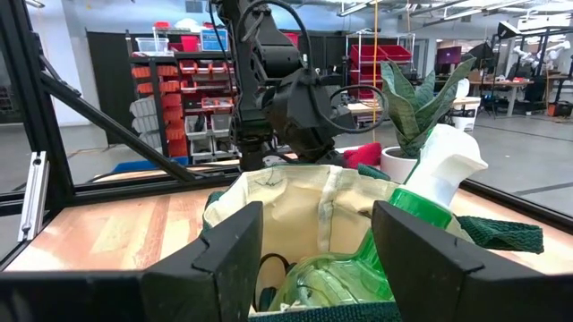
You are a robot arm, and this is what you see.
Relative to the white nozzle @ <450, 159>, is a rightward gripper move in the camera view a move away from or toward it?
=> Toward.
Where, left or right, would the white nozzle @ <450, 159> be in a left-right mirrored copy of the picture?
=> Left.
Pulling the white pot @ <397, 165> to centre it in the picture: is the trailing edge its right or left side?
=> Right.
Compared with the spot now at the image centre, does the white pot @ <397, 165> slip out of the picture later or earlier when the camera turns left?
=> Earlier.
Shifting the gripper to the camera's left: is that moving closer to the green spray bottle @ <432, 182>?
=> No.
